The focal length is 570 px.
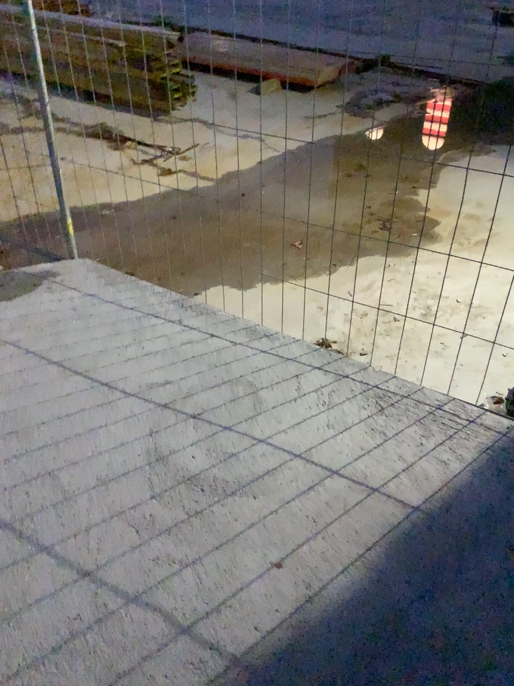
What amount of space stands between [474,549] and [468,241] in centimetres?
251

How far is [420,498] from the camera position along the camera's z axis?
1.68 m

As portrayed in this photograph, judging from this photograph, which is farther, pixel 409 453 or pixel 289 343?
pixel 289 343

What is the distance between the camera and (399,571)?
4.88ft

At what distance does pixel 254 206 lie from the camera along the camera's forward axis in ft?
13.8

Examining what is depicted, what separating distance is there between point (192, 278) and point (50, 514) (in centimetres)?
188

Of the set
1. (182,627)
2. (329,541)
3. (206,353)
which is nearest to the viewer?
(182,627)

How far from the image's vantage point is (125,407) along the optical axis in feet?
6.80

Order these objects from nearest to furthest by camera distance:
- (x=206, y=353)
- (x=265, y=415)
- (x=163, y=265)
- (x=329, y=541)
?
(x=329, y=541), (x=265, y=415), (x=206, y=353), (x=163, y=265)

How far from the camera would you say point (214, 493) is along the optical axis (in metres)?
1.74

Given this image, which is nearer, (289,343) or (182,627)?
(182,627)

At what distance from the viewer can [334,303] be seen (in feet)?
9.98

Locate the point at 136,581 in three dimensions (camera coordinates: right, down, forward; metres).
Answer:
(-0.32, 0.65, 1.50)

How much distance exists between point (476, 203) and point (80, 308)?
294cm

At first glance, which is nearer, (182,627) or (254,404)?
(182,627)

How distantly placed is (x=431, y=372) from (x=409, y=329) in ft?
0.90

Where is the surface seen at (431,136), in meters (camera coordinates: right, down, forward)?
(0.54, -0.61, 1.74)

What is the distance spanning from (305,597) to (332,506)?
30cm

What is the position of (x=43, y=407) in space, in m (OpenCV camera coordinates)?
(-0.79, 0.26, 2.10)

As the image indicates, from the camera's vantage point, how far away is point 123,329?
251cm

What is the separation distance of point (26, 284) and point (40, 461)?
1.36 m

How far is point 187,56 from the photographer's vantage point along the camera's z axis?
206 centimetres

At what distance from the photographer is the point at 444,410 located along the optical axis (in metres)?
1.98
